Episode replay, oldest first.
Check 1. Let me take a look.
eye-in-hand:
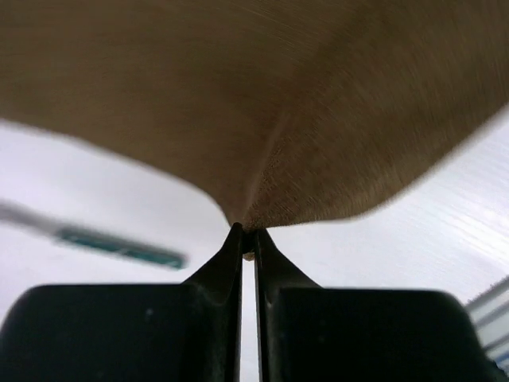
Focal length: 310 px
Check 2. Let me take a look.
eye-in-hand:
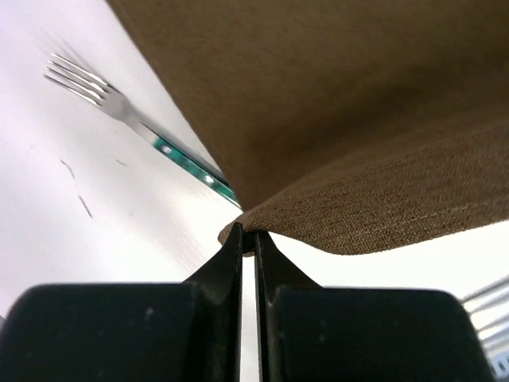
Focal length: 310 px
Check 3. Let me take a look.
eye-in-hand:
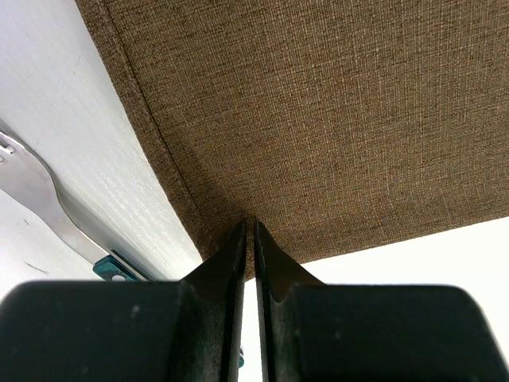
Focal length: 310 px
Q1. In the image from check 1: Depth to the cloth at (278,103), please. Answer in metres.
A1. That's 0.192m.

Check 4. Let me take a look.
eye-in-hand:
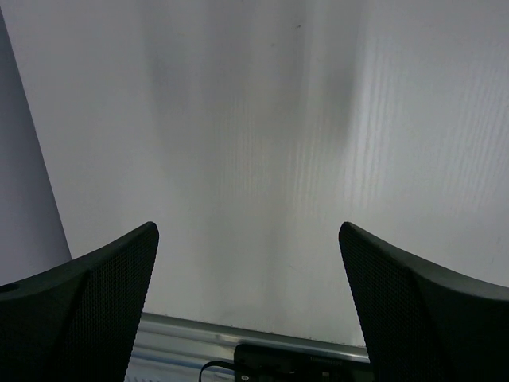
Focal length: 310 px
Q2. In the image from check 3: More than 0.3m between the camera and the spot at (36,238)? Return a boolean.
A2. False

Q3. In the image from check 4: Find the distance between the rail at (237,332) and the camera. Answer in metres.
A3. 0.339m.

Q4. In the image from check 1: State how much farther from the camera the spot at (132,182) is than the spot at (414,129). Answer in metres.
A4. 0.071m behind.

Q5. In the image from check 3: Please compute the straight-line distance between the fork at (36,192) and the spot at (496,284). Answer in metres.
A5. Somewhere around 0.250m.

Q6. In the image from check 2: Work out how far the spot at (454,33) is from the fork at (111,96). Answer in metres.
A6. Approximately 0.266m.

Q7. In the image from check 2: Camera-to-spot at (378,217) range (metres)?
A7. Estimated at 0.123m.

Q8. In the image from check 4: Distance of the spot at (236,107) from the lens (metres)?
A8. It's roughly 0.237m from the lens.

